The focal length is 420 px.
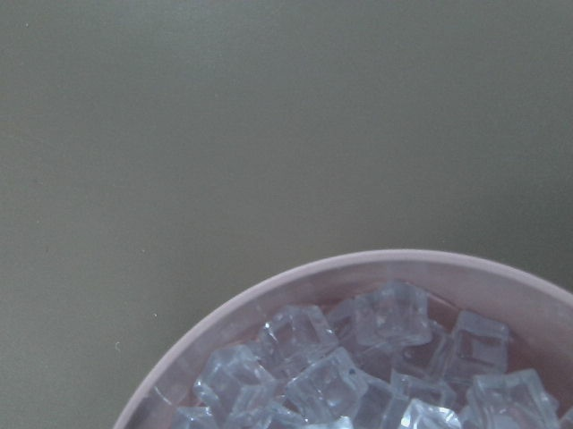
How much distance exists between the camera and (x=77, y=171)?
24.3 centimetres

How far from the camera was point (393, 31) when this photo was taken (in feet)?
0.80

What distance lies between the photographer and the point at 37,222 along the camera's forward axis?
0.24 metres

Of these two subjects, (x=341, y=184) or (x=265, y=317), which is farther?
(x=341, y=184)

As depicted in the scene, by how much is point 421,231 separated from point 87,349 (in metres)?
0.20

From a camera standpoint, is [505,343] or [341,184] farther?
[341,184]

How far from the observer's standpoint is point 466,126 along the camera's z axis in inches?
9.25

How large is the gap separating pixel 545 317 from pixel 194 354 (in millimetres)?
150

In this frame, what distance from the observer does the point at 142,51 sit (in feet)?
0.82

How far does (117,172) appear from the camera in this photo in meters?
0.24

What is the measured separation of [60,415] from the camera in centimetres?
22.6

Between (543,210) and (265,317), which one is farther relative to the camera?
(543,210)

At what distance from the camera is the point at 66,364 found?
0.23 metres

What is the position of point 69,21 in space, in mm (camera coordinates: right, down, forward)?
(-134, -120, 255)

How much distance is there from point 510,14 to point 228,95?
17.1cm

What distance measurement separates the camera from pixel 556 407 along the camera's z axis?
6.44 inches

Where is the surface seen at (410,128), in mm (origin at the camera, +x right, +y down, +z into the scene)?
(70, -50, 237)

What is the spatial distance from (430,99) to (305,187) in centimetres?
8.7

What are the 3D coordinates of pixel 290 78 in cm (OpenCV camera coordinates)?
(0.2, -8.1, 24.4)

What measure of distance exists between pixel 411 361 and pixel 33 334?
0.665 ft

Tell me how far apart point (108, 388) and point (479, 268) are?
205 mm
